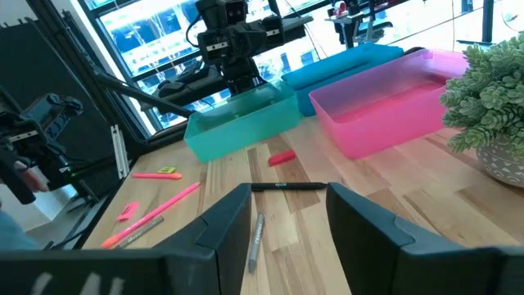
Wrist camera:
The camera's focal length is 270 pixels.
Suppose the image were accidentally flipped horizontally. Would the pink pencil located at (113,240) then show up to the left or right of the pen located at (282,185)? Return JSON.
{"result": "right"}
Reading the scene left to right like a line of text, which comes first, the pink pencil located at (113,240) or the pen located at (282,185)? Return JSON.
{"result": "the pink pencil"}
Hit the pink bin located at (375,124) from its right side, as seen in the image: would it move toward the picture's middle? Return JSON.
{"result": "yes"}
